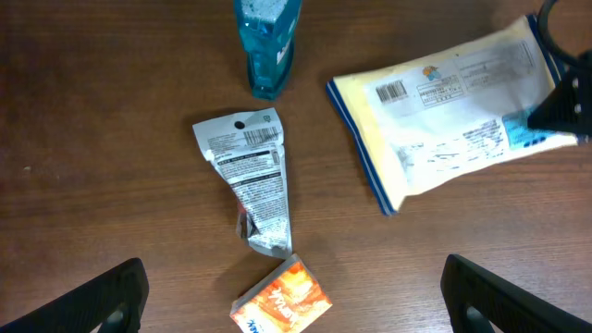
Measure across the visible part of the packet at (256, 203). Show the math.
Real size ≈ 13.3 cm
Endpoints: (234, 113), (269, 254)
Size in the image = √((269 − 234)² + (254 − 113)²) = 145 px
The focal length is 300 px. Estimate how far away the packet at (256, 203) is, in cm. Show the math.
Distance = focal length × real size / size in the image = 300 × 13.3 / 145 = 27.5 cm
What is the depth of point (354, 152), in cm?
29.8
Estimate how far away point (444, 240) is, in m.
0.30
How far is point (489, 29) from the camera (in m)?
0.32
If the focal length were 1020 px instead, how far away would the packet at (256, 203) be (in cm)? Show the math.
Distance = focal length × real size / size in the image = 1020 × 13.3 / 145 = 93.6 cm
